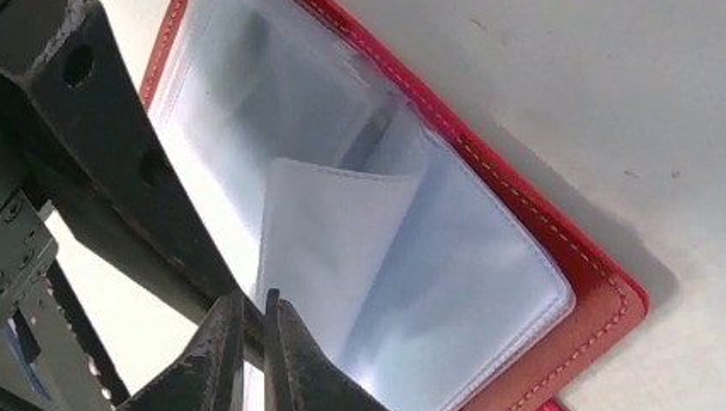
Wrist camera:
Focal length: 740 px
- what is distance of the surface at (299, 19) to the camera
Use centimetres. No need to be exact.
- Somewhere near 20cm.
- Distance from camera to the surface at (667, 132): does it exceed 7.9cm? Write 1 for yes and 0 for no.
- 1
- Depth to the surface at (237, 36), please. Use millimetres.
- That's 206mm.
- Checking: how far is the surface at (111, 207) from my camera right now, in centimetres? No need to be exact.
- The camera is 14cm from the surface at (111, 207).
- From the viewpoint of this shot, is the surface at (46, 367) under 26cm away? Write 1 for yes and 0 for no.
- 0
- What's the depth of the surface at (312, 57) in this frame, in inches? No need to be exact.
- Looks like 8in.
